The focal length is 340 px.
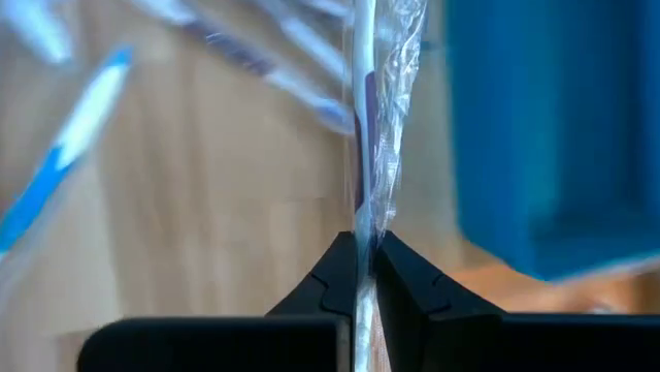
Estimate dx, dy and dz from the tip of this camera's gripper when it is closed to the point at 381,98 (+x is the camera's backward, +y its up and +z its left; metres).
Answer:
(0.006, 0.046, -0.003)

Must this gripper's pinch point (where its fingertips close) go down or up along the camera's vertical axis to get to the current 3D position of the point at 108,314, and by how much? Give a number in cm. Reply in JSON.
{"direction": "down", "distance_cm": 5.1}

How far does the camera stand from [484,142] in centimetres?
20.1

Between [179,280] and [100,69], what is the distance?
0.121 meters

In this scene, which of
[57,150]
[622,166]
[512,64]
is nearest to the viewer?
[57,150]

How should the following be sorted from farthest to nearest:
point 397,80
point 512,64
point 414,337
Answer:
1. point 512,64
2. point 397,80
3. point 414,337

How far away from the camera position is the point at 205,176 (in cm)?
19.2

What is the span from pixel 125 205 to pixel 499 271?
0.255 m

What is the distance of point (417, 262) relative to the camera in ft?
0.263

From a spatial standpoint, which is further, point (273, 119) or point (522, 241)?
point (273, 119)

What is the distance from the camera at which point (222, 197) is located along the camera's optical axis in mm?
195

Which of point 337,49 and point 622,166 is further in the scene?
point 622,166

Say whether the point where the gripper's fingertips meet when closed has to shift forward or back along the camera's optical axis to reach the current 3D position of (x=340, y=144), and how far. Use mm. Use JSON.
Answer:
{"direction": "forward", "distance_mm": 104}

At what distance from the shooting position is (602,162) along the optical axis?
27.3 centimetres

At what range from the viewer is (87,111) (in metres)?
0.169

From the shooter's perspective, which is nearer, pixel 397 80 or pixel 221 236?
pixel 397 80

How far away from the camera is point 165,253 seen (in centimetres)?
18.8

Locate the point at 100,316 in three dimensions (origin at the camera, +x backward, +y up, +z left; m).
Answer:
(-0.180, -0.071, 0.128)

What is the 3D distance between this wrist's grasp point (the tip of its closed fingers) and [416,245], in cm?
13.2

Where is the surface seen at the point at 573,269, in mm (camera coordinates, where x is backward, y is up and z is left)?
(-184, -46, -132)

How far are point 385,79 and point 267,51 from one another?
119 mm

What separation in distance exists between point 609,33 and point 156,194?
1.170 ft

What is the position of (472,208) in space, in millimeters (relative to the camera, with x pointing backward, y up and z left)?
(-221, -14, -90)

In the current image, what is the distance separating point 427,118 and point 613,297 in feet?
0.774

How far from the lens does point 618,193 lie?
0.913ft

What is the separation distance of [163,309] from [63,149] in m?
0.099

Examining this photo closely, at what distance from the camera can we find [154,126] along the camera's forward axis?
0.600ft
